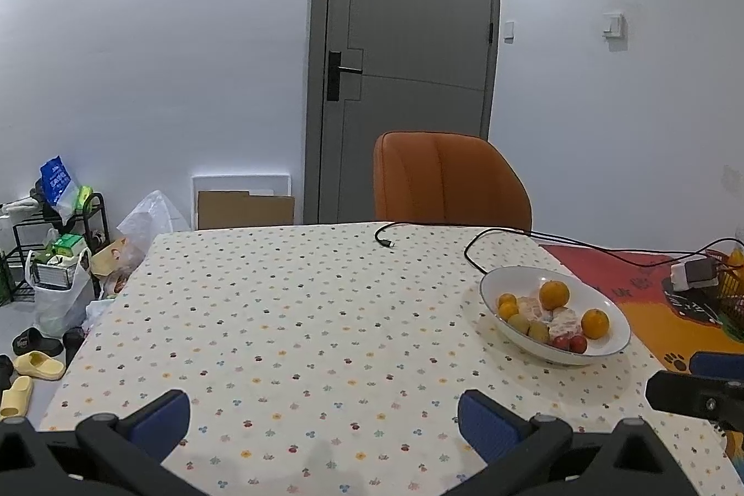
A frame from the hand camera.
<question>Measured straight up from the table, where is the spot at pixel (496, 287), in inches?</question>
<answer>1</answer>
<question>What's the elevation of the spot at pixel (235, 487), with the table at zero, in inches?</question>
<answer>0</answer>
